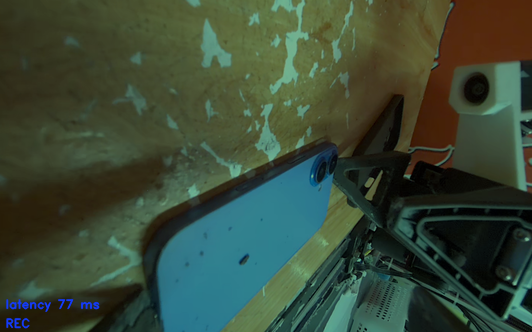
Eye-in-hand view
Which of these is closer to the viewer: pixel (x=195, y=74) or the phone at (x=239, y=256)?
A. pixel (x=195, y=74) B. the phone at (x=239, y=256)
A.
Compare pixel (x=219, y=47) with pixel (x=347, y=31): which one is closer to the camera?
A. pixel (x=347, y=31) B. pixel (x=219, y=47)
B.
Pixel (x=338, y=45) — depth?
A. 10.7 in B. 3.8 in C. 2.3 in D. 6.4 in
D.
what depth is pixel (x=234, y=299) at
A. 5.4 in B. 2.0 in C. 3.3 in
A.
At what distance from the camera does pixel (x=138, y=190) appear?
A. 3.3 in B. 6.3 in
A.
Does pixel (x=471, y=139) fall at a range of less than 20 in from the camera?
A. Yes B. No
A.
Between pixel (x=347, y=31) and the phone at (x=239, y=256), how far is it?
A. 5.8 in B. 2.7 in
A.
